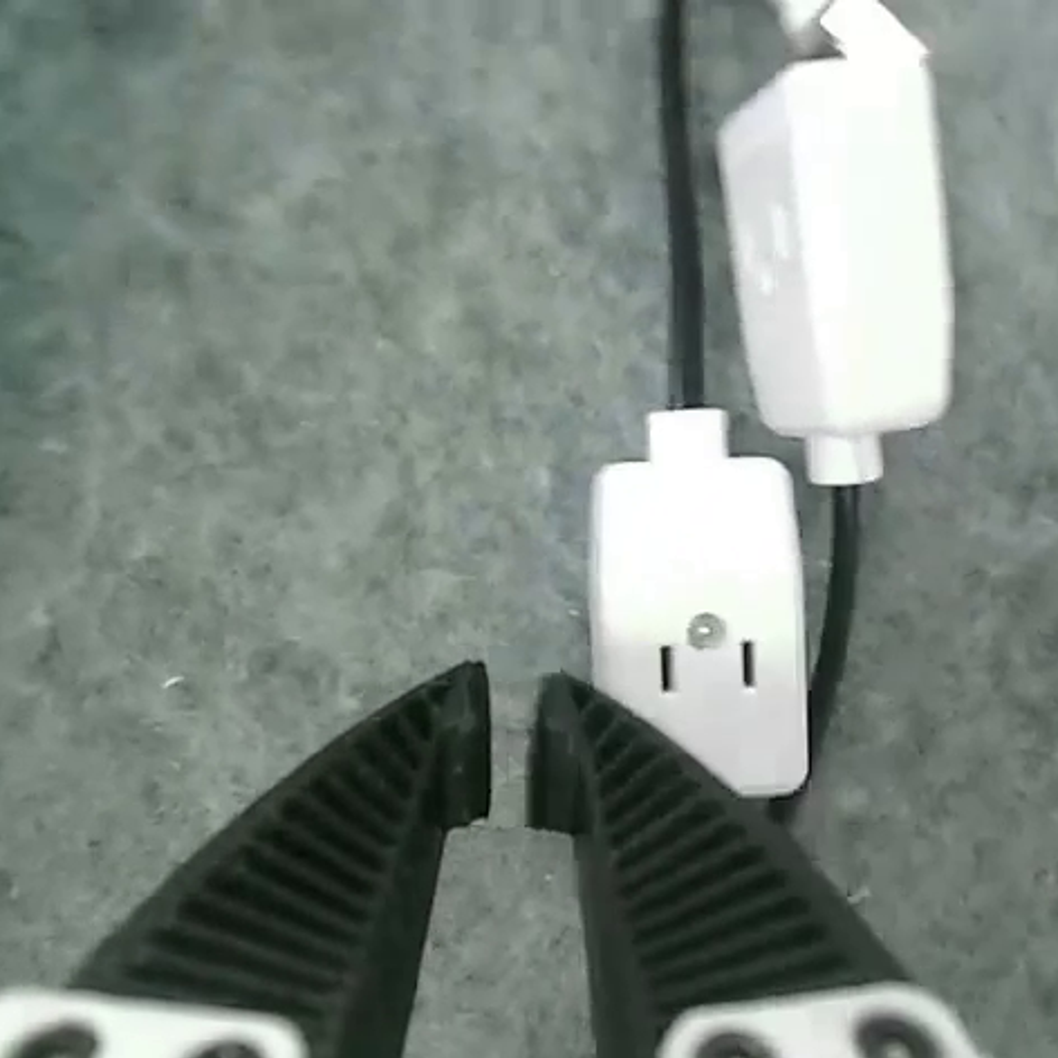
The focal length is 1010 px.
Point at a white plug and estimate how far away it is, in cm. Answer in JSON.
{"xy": [698, 581], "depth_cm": 15.0}
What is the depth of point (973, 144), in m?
0.17
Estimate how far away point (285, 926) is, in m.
0.09
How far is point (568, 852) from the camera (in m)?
0.17
